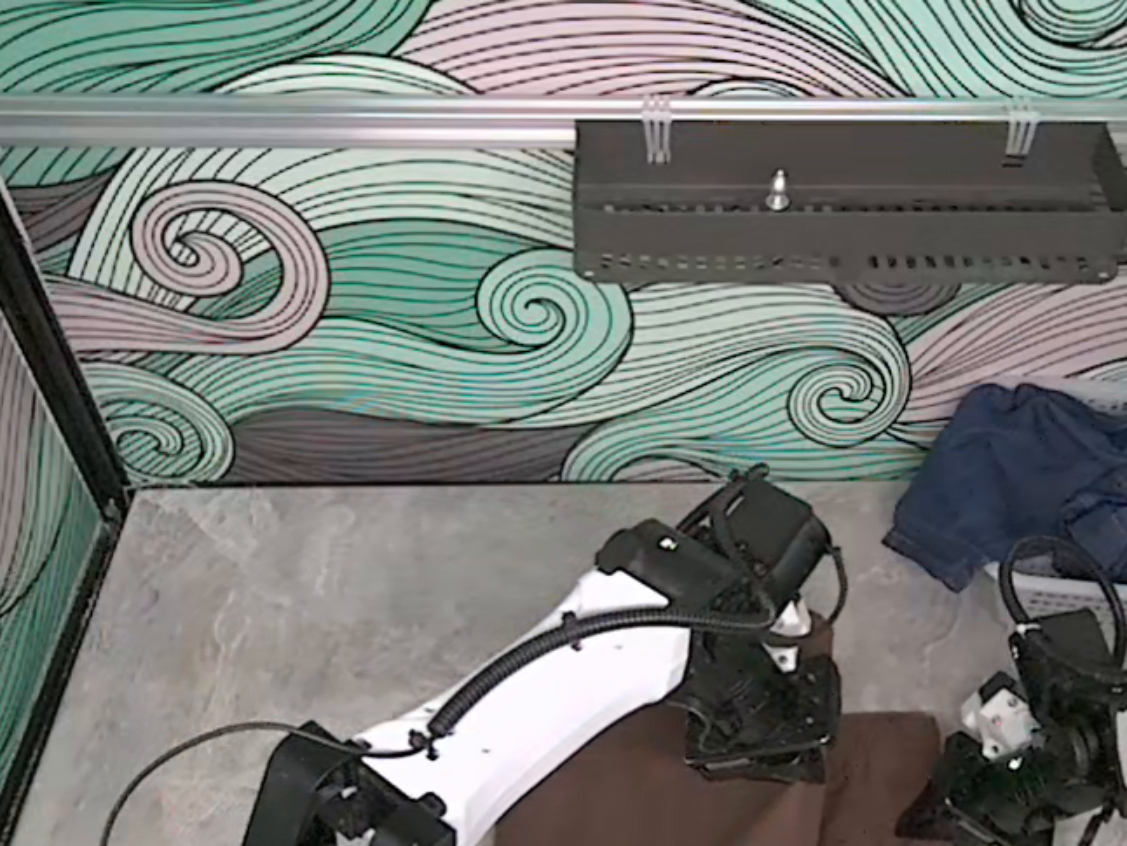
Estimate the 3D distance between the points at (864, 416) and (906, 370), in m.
0.07
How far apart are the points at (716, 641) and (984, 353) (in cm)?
64.2
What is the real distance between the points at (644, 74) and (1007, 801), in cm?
61.5
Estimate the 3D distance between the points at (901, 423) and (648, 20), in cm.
48.0
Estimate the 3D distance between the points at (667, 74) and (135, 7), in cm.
39.7
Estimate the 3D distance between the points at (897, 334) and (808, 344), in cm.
8.3
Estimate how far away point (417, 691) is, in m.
1.10
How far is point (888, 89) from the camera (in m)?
0.98
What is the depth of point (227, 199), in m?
1.05
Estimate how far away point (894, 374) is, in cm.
120.5
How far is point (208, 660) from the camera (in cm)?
111.5
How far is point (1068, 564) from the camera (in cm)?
117.2
